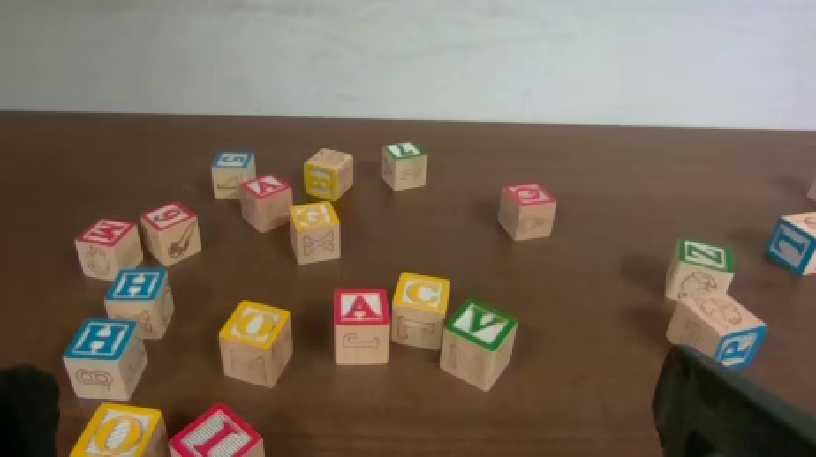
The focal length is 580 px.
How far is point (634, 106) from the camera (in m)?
0.59
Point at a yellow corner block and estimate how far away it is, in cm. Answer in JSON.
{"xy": [119, 429], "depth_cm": 25.3}
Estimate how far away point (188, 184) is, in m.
0.51
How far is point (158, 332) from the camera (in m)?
0.34
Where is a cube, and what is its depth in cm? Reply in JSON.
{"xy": [103, 357], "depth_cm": 28.7}
